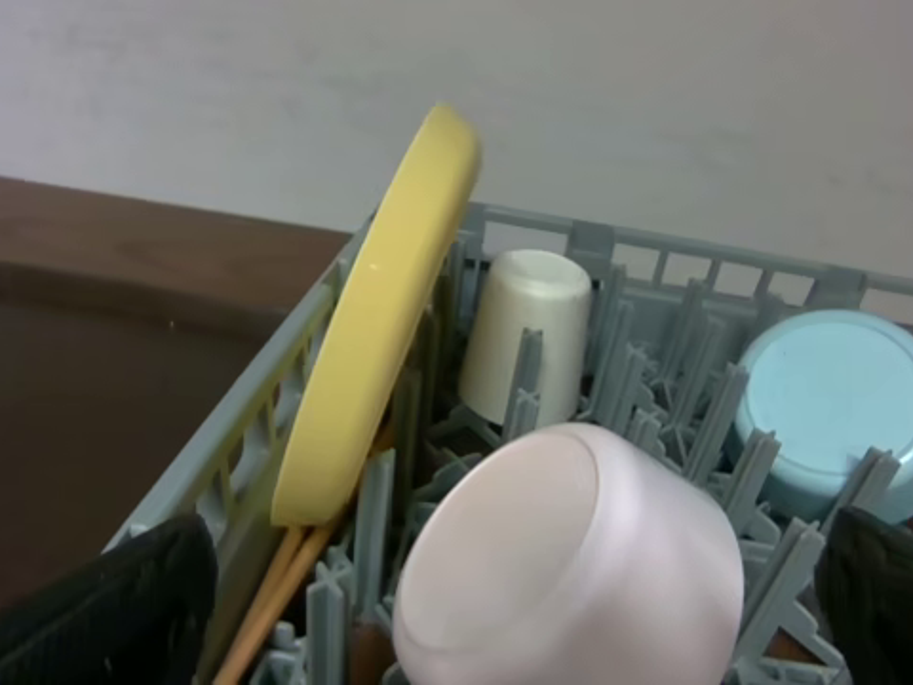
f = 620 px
[request] In this image, how far are the gripper's fingertips from the wooden chopsticks @ (272, 583)? In mm, please. Roughly is fine. Spell it out.
[reply] one hundred eighty-three millimetres
[request] how much the gripper must go left-right, up-down and front-back for touching the yellow plate @ (379, 303)? In mm, please. Roughly is fine. Spell it out.
[reply] thirty-seven millimetres left; seven millimetres up; ninety-three millimetres forward
